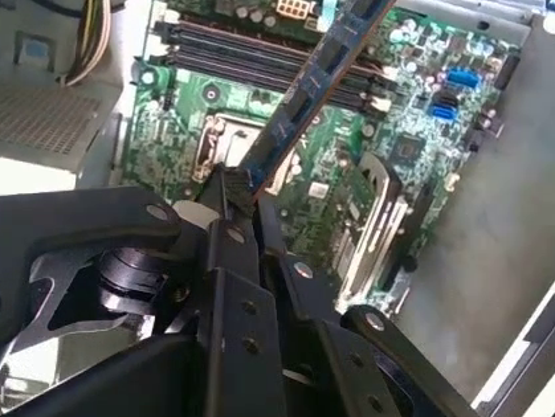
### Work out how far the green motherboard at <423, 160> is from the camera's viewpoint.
Close to 400 mm.

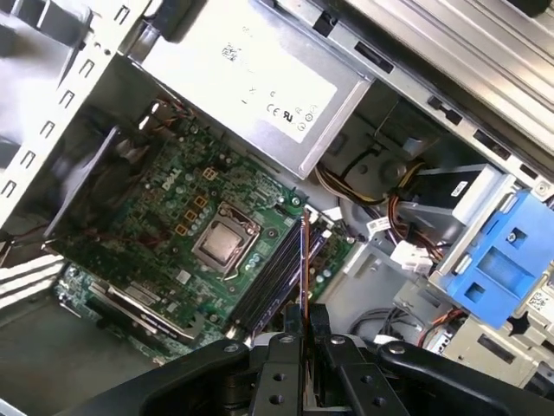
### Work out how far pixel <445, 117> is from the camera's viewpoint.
Close to 212 mm.

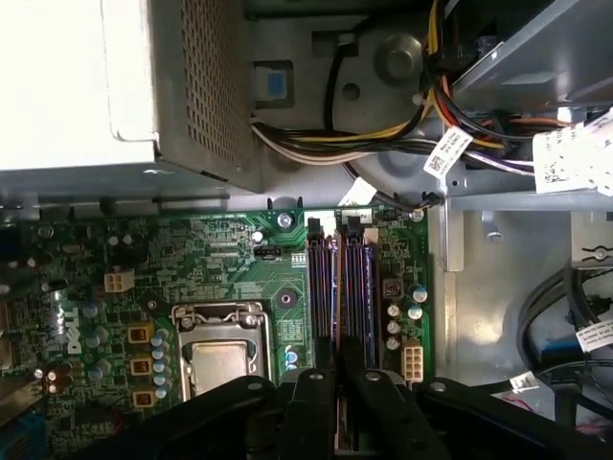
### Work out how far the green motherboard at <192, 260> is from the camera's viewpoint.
Close to 210 mm.

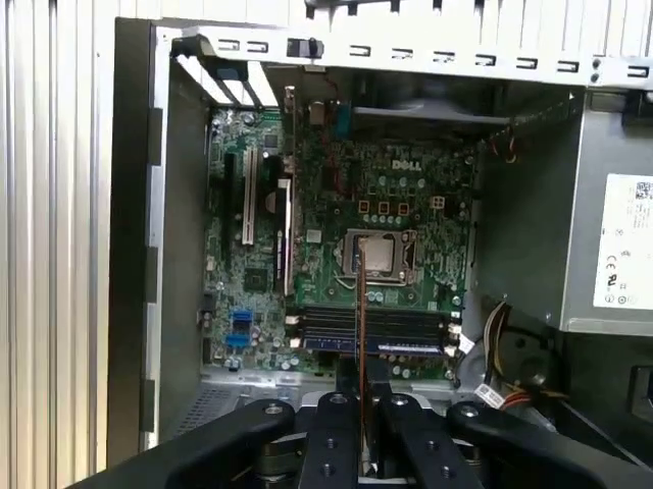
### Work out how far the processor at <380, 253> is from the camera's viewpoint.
Close to 374 mm.

